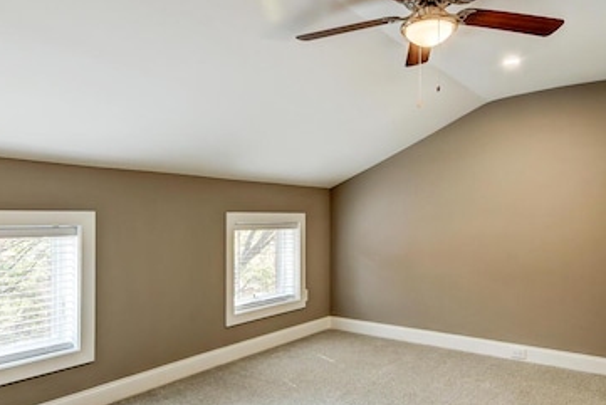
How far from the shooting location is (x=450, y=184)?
458 centimetres

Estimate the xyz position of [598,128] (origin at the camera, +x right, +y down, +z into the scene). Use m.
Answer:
(2.38, -0.59, 3.82)

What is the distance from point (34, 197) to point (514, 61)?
3.27 meters

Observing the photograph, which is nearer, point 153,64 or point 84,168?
point 153,64

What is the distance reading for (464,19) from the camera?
6.68 feet

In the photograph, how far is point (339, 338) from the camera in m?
4.99

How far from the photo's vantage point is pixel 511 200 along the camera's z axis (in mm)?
4230

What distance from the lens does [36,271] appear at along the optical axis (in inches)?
125

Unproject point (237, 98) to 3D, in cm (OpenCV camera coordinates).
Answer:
(-40, -64, 304)

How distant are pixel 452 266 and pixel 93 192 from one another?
3155mm

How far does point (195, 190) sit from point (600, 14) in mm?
3025

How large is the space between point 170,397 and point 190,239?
119 cm

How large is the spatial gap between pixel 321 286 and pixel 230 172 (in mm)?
1862

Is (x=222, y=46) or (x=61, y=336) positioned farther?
(x=61, y=336)

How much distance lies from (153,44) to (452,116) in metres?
2.99

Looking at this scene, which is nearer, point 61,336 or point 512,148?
point 61,336

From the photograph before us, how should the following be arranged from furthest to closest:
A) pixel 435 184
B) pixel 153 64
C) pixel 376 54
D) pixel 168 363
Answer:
pixel 435 184 > pixel 168 363 > pixel 376 54 > pixel 153 64

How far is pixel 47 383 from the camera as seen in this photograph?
3.08m

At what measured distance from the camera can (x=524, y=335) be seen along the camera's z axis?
4139 millimetres

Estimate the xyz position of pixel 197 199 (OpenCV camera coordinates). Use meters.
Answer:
(-0.86, -0.03, 4.05)

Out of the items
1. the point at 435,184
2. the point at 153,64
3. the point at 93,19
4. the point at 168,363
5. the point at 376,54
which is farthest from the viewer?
the point at 435,184

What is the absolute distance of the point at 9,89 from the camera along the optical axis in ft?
7.72

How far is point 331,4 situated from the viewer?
8.02ft
